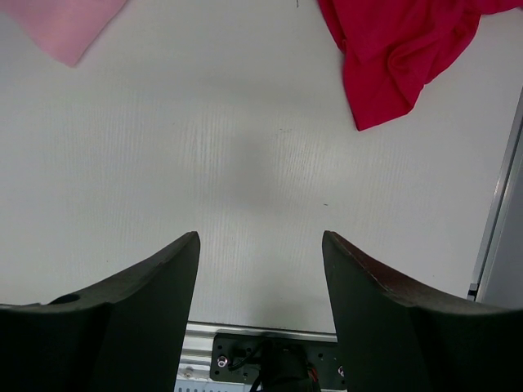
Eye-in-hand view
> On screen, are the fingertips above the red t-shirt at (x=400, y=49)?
no
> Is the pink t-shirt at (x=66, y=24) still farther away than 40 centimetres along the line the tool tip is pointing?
no
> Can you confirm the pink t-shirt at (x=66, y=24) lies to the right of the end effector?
no
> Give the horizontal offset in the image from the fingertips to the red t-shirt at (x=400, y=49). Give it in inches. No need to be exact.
right: 6 inches
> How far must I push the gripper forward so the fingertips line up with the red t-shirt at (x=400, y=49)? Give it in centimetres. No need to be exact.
27 centimetres
